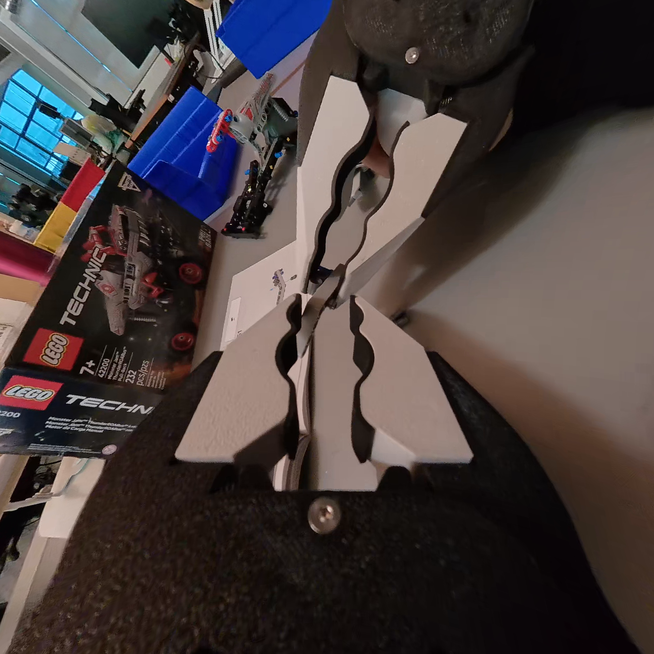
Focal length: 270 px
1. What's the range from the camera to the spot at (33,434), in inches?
9.4 inches
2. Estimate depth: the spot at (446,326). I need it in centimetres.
16.5 centimetres
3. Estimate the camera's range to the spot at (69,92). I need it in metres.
4.798 metres
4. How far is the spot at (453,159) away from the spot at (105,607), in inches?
6.6 inches
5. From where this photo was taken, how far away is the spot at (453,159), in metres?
0.122 metres
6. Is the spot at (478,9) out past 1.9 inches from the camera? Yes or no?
yes
